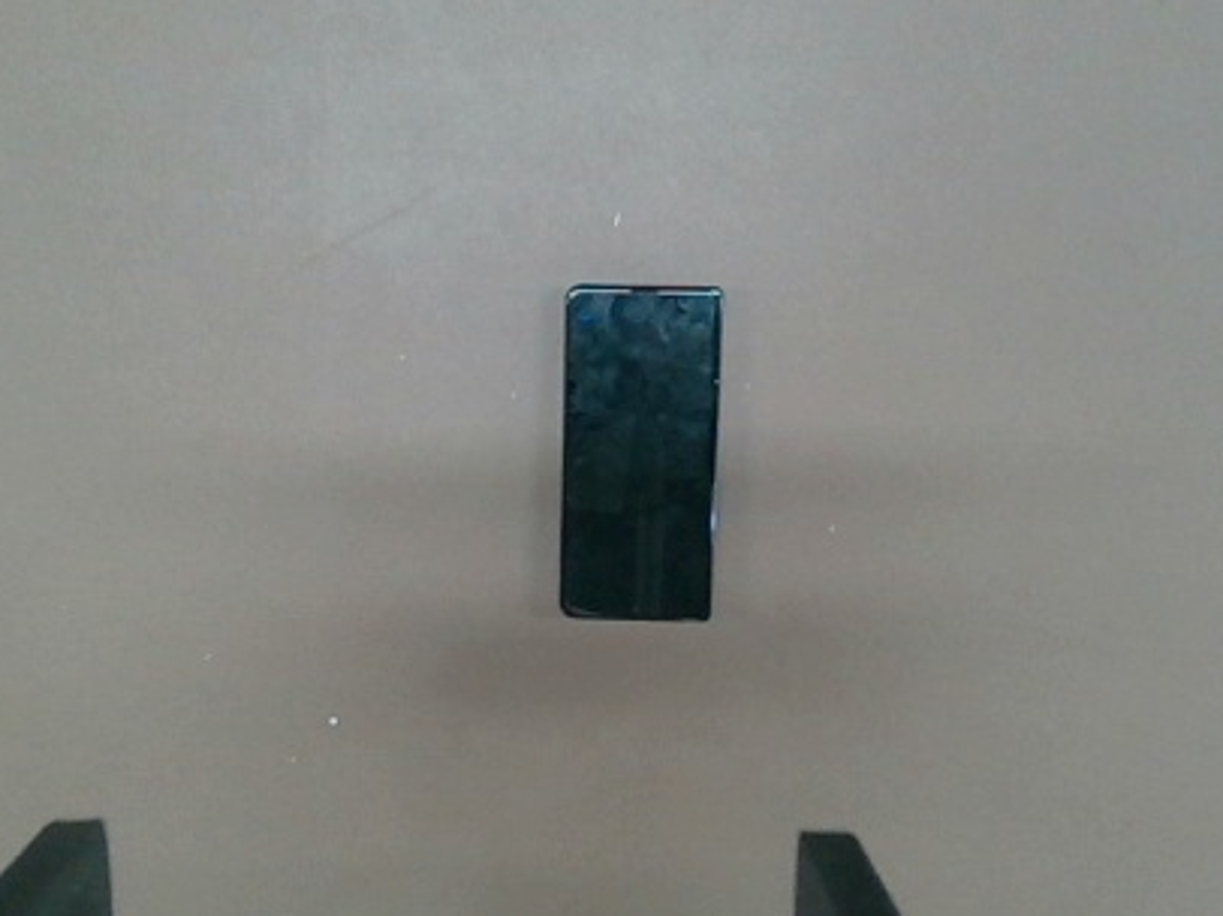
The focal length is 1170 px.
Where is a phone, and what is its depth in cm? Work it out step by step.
Pixel: (643, 345)
Opposite edges: (636, 620), (645, 288)
Span in the image = sqrt((645 - 636)^2 + (620 - 288)^2) = 332 px
Actual span ≈ 15.7 cm
Distance = focal length * actual span / span in the image = 1170 * 15.7 / 332 = 55.3 cm
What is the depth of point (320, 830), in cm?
58.0
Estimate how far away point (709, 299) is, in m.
0.537
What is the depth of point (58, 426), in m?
0.555
